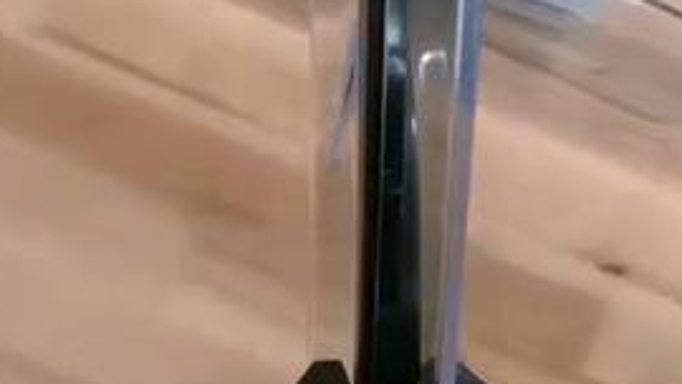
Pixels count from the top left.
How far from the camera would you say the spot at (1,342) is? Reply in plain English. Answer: 312 mm or so.
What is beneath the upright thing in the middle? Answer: a light wooden surface
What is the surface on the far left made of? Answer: wood
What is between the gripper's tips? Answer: a long clear and black object
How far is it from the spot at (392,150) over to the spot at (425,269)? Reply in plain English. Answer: Just about 13 mm.
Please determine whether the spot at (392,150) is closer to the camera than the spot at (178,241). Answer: yep
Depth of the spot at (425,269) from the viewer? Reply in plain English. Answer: It's about 86 mm away.
